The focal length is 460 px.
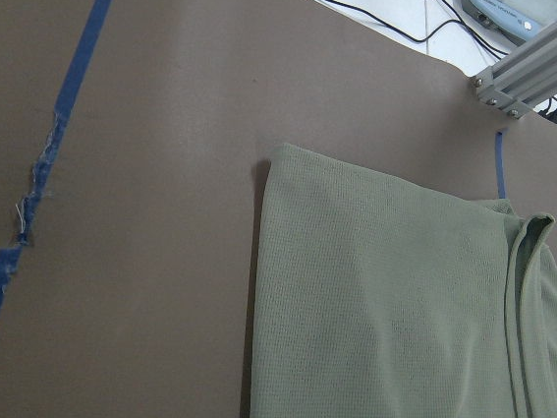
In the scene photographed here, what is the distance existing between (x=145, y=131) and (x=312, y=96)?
0.148m

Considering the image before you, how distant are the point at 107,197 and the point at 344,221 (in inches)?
6.78

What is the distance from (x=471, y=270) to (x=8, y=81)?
0.378m

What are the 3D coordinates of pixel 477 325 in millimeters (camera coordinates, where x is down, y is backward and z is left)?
(97, -380, -167)

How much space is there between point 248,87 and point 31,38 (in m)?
0.150

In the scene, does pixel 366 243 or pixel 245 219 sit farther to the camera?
pixel 366 243

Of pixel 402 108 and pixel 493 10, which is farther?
pixel 493 10

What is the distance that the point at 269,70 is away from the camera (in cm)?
37.4

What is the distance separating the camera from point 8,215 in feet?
0.842

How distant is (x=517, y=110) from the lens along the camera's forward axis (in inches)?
19.37

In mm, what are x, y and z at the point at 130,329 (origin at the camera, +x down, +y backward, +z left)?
(70, -266, 85)

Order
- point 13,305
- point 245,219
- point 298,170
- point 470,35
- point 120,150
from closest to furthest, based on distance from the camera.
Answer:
point 13,305, point 120,150, point 245,219, point 298,170, point 470,35

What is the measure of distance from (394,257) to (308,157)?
0.344ft

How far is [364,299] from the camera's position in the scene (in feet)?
1.109

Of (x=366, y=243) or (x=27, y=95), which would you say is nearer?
(x=27, y=95)

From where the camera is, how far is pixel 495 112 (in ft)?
1.618

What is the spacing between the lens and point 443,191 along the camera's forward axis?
0.423m

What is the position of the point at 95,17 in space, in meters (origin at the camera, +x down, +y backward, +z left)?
(-0.134, -0.320, 0.128)

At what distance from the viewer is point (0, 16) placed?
290 millimetres

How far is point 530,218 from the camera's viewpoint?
0.442m

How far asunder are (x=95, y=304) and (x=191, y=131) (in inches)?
5.21

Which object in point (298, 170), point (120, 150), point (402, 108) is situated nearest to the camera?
point (120, 150)

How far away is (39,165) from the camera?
27.2 cm
